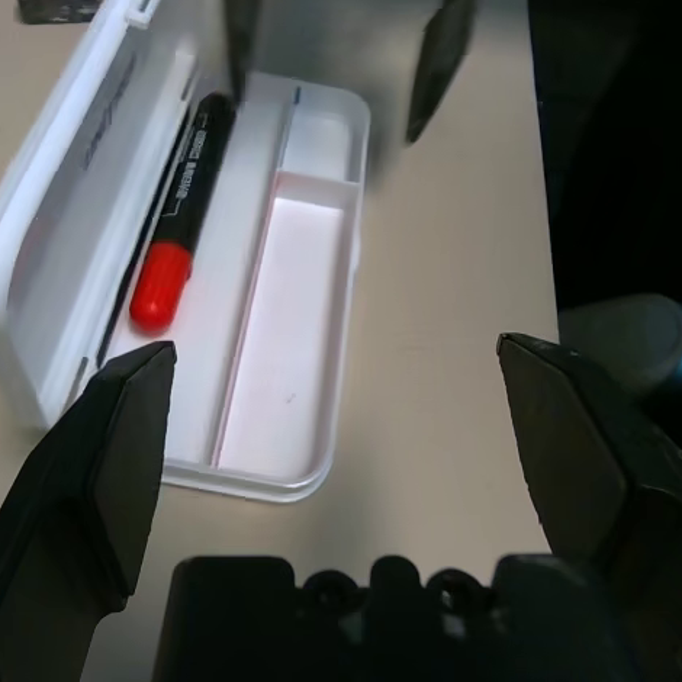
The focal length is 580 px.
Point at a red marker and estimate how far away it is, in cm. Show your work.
Location: (167, 267)
Endpoints: (162, 206), (202, 220)
Size in pixels = sqrt((202 - 162)**2 + (220 - 206)**2) = 42 px
True size ~ 1.6 cm
Depth = focal length * true size / size in pixels = 580 * 1.6 / 42 = 22.1 cm
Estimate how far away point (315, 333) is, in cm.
22.2
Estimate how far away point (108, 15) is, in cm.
14.6
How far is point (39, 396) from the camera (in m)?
0.163
